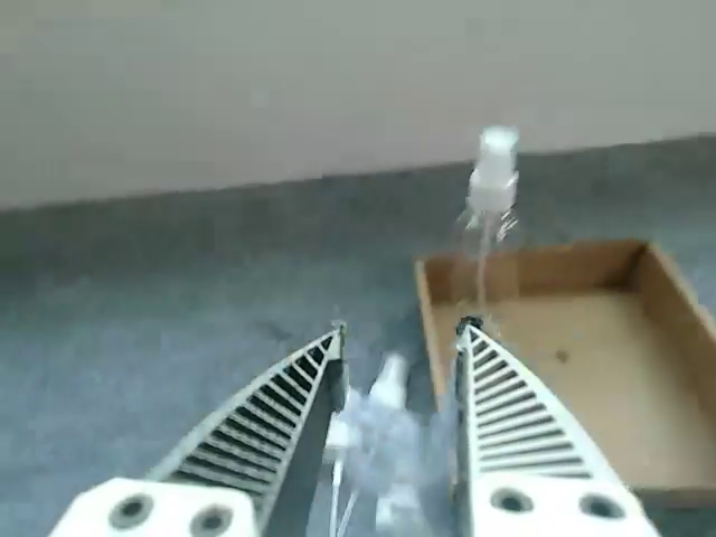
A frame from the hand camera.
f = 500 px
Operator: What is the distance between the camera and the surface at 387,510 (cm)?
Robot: 24.5cm
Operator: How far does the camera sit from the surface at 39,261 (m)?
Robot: 0.431m
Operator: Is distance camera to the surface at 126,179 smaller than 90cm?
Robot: yes
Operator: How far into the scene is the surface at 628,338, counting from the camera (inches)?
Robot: 12.4in
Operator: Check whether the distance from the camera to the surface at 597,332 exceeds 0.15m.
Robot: yes
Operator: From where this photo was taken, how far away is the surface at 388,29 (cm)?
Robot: 38.7cm
